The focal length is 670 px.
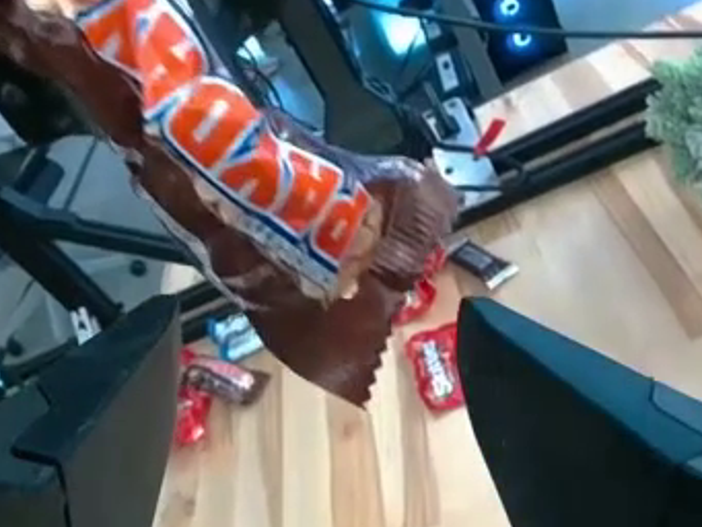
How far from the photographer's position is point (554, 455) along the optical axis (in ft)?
0.278

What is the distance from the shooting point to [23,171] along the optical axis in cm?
237.2

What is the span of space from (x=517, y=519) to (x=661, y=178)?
22.57 inches

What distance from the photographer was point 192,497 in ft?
1.983

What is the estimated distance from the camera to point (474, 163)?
0.691m

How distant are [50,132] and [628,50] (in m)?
0.720

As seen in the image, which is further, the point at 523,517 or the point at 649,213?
the point at 649,213

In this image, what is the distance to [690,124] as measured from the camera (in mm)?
478

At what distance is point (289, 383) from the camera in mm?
644

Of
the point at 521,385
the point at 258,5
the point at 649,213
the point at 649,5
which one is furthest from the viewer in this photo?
the point at 649,5

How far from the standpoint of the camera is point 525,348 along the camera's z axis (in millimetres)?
90

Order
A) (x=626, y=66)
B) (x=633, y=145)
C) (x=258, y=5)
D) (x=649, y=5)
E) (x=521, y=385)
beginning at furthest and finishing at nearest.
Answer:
(x=649, y=5) → (x=626, y=66) → (x=633, y=145) → (x=258, y=5) → (x=521, y=385)

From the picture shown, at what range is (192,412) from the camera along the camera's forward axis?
65.0 centimetres

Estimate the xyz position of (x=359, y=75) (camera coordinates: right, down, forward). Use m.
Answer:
(0.006, -0.165, 0.581)

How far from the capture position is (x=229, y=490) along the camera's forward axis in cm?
58.8

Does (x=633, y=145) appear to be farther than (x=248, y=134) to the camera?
Yes

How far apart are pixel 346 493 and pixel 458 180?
1.053 feet

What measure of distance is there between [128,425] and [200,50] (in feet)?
0.184

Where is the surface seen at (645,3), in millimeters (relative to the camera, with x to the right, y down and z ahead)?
(945, -845, 2221)

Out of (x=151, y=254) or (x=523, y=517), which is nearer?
(x=523, y=517)

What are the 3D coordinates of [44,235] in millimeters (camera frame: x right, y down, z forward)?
(-308, -27, 640)

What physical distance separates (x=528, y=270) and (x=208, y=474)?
33.9 centimetres

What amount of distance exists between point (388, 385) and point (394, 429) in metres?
0.044
